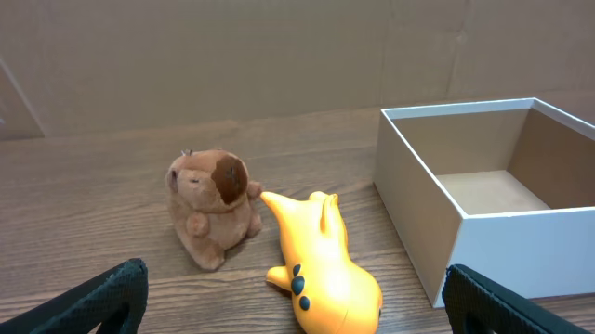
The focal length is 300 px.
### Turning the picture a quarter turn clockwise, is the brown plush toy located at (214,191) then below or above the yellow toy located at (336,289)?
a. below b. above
b.

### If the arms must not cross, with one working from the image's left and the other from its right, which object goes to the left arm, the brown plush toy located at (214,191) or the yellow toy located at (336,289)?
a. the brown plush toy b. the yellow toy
a.

